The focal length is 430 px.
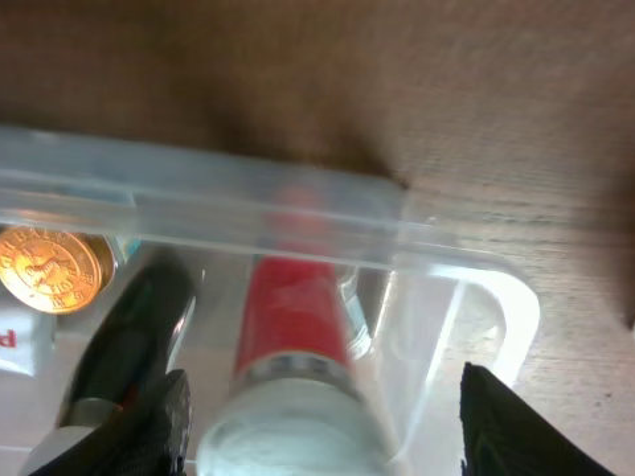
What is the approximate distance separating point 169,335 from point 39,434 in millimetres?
170

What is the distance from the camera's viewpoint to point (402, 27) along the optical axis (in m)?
0.175

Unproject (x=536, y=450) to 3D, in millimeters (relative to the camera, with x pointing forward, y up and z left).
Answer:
(65, -32, -33)

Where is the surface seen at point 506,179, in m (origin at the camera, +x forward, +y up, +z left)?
(0.205, 0.028, -0.089)

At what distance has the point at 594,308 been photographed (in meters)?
0.239

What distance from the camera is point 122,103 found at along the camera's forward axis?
0.601 feet

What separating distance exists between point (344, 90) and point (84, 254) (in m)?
0.123

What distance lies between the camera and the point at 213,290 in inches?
8.87

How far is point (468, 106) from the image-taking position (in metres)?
0.189

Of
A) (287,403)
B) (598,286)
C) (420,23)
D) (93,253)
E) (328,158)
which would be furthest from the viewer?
(598,286)

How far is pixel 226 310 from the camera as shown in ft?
0.758

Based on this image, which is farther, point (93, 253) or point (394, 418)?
point (394, 418)

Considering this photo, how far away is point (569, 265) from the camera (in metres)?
0.226

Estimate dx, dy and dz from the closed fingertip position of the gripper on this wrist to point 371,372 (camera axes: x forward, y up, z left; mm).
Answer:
(159, -45, -33)

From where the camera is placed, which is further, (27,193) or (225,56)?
(225,56)

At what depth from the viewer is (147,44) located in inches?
6.84

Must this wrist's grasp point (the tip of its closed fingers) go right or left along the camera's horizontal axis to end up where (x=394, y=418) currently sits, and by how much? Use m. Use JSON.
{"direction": "right", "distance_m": 0.038}

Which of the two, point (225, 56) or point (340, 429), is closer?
point (340, 429)

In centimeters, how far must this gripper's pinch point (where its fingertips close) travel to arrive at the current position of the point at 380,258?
3.7

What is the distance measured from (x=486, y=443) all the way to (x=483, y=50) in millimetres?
157

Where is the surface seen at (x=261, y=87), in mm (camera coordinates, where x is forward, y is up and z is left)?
(183, 64, 24)

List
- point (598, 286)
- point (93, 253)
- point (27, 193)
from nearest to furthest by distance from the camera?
point (27, 193), point (93, 253), point (598, 286)

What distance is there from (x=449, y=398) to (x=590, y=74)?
0.150 metres

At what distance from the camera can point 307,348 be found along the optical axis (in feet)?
0.283

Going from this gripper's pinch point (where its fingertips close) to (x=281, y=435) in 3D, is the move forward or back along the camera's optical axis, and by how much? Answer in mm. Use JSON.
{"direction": "back", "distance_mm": 26}

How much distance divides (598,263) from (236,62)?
8.16 inches

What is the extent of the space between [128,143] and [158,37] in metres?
0.047
